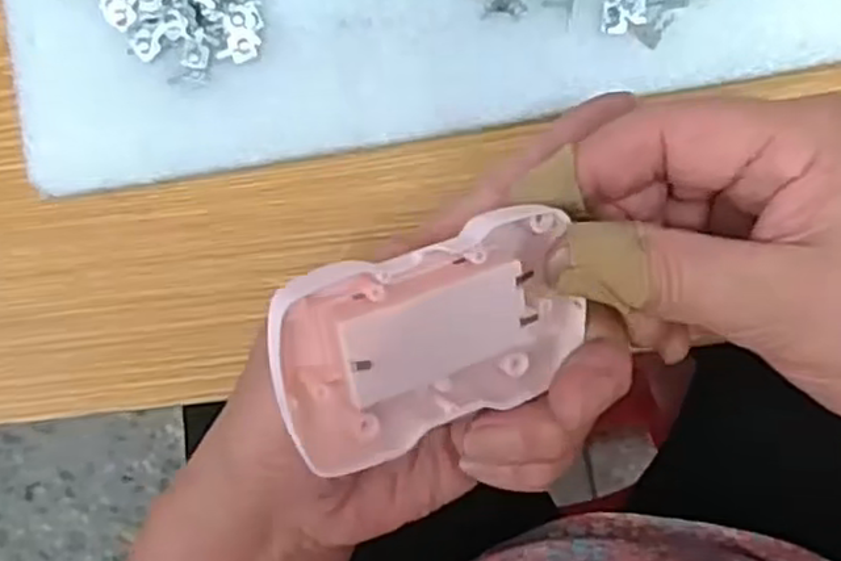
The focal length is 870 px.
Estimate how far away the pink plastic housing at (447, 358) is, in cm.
23.3
